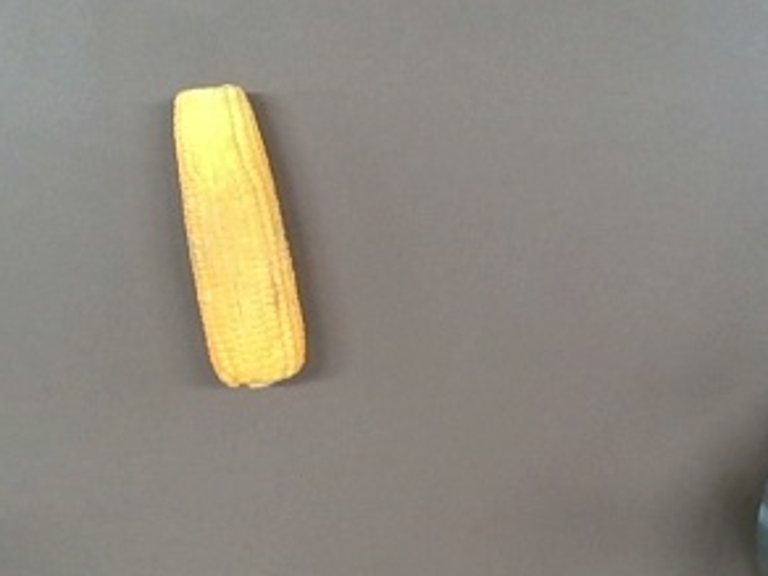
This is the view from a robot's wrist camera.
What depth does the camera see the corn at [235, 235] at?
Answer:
50.6 cm
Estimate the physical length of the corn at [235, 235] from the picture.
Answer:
15.1 cm
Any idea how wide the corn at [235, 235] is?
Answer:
4.7 cm
